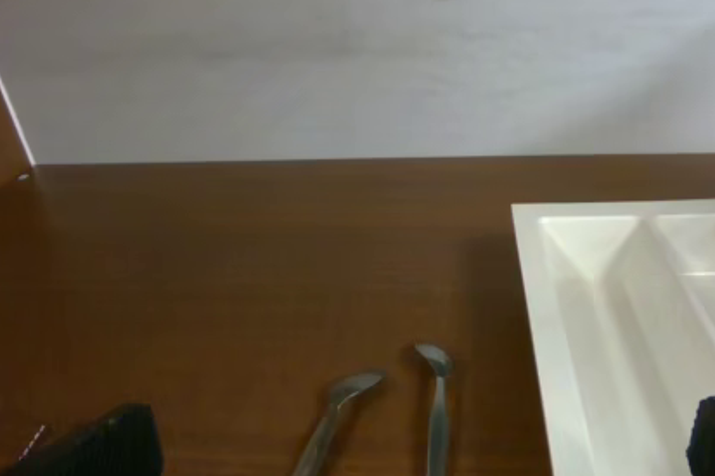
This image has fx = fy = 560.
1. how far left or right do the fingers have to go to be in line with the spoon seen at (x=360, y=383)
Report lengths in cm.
Left 4.1 centimetres.
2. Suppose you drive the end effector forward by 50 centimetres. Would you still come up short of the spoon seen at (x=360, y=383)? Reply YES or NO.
NO.
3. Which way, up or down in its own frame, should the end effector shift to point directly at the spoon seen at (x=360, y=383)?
Down.
